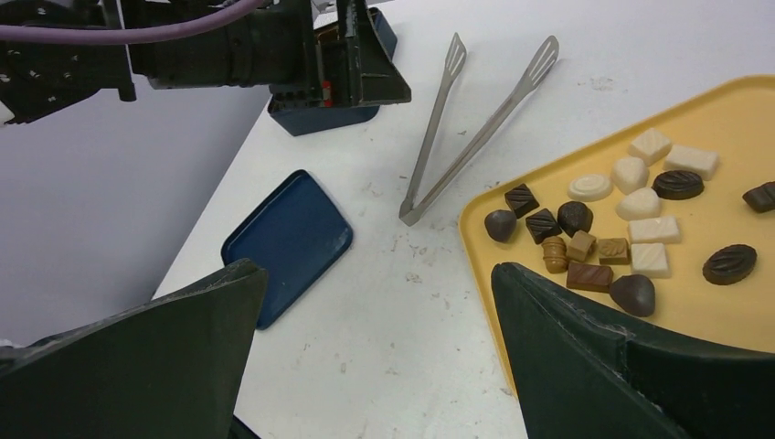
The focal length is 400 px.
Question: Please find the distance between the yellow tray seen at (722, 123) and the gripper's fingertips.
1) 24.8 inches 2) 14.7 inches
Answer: 2

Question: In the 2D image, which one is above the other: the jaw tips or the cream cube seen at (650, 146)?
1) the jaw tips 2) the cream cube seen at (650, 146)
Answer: 2

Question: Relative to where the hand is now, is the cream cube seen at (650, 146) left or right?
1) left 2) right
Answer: 2

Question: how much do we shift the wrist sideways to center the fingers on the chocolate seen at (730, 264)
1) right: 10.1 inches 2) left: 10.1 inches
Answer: 1

